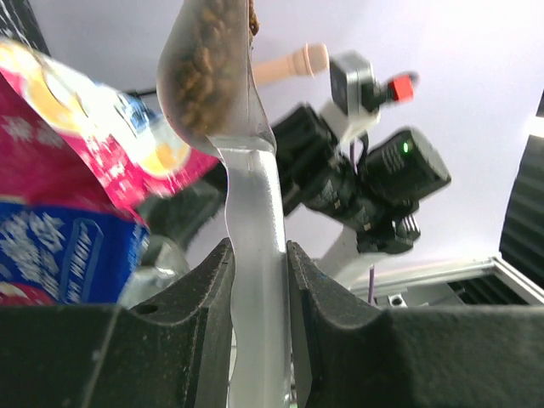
The scene depth at point (216, 388) is 3.3 inches.
As the crow flies, point (244, 150) to point (216, 388) is 3.4 inches.
The estimated depth of point (232, 223) from the camera is 5.1 inches.
Relative to the camera, point (467, 62) sits at a depth of 25.7 inches.
Point (267, 260) is at a depth of 5.0 inches.
